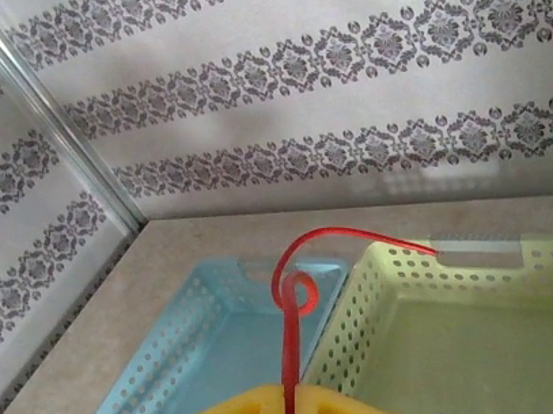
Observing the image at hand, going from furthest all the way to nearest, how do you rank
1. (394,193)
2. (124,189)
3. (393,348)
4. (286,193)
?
(124,189), (286,193), (394,193), (393,348)

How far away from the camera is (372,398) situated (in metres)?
0.487

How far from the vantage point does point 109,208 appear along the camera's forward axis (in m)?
0.965

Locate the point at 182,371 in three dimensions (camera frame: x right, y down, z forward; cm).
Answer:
(-10.6, 18.6, 60.5)

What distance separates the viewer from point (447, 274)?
0.510 metres

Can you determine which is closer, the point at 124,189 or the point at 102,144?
the point at 102,144

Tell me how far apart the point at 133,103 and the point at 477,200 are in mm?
500

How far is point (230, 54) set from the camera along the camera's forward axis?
0.664 m

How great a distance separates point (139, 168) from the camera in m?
0.902

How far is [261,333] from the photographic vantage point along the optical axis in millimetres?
616

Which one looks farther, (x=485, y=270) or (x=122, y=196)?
(x=122, y=196)

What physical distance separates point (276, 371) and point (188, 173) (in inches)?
15.71

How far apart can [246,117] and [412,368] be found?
0.394m

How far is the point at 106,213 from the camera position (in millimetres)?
966

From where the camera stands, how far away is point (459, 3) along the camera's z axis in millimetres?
511

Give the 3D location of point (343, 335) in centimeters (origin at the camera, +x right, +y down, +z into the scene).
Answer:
(6.0, 11.7, 48.1)

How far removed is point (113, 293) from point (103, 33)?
38.4cm

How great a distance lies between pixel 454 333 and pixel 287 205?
0.369 m

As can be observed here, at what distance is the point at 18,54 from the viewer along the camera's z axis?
81.7 centimetres

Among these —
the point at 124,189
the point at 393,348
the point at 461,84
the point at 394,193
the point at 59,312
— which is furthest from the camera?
the point at 124,189

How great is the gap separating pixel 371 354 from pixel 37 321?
0.578 meters

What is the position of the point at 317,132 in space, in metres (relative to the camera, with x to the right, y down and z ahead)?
(0.053, -0.097, 0.695)
